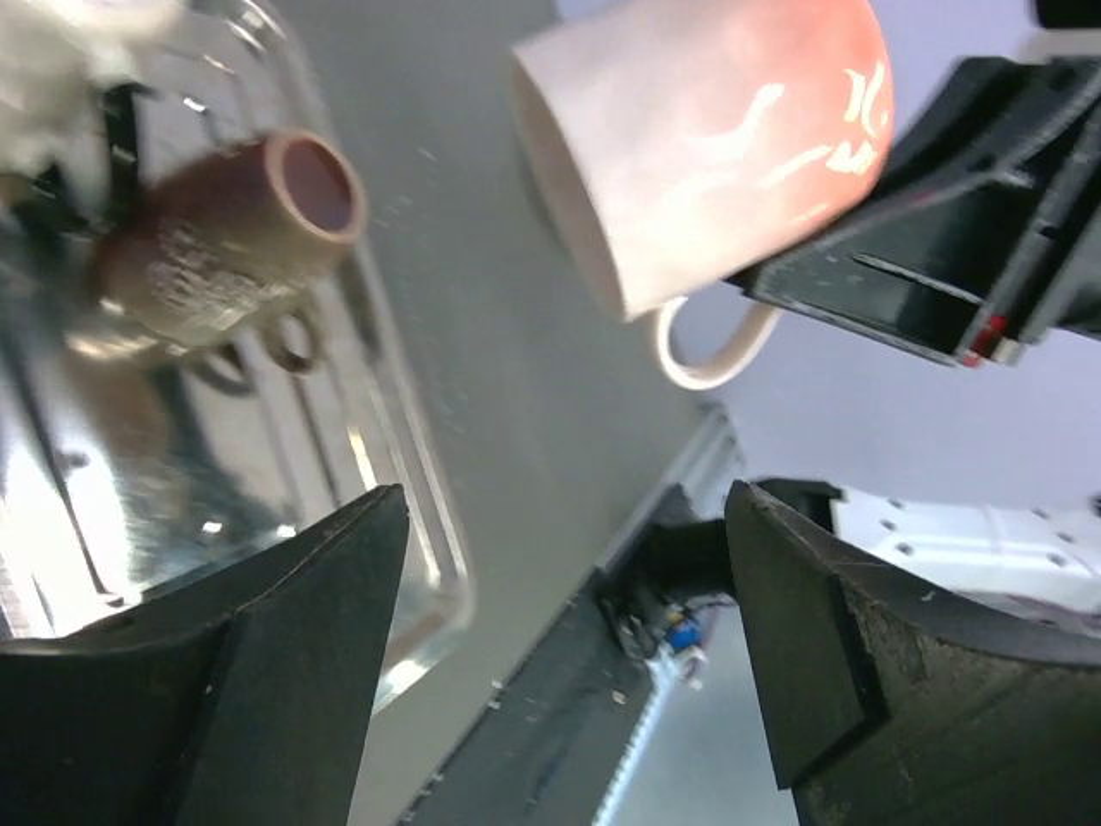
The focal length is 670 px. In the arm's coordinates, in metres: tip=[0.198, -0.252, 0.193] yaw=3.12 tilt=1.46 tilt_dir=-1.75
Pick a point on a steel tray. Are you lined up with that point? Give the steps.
Steel tray: at (147, 477)
Where the gripper would land if lowered straight down: (163, 603)
Error right in the image ≈ -0.020 m
Error up in the image ≈ 0.043 m
Image right, in the arm's axes = (cos(yaw), sin(yaw)) = (cos(3.12), sin(3.12)) = (-1.000, 0.022)
Image up, in the arm's axes = (-sin(yaw), cos(yaw)) = (-0.022, -1.000)
Move = error right × image right + error up × image up = -0.020 × (-1.000, 0.022) + 0.043 × (-0.022, -1.000) = (0.019, -0.043) m
New position = tip + move = (0.198, -0.252) + (0.019, -0.043) = (0.217, -0.295) m
Length of the move = √(0.019² + (-0.043)²) = 0.047 m
Lined up (within 0.02 m)? 0.047 ≥ 0.02, so no
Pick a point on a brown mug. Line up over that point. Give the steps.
Brown mug: at (224, 248)
Where the gripper would land if lowered straight down: (163, 603)
Error right in the image ≈ -0.041 m, after correcting for the viewing angle (in raw pixels, the point is right of the landing spot)
Error up in the image ≈ 0.106 m
Image right, in the arm's axes = (cos(yaw), sin(yaw)) = (cos(3.12), sin(3.12)) = (-1.000, 0.022)
Image up, in the arm's axes = (-sin(yaw), cos(yaw)) = (-0.022, -1.000)
Move = error right × image right + error up × image up = -0.041 × (-1.000, 0.022) + 0.106 × (-0.022, -1.000) = (0.039, -0.107) m
New position = tip + move = (0.198, -0.252) + (0.039, -0.107) = (0.237, -0.359) m
Length of the move = √(0.039² + (-0.107)²) = 0.114 m
Lined up before moving (within 0.02 m)? 0.114 ≥ 0.02, so no
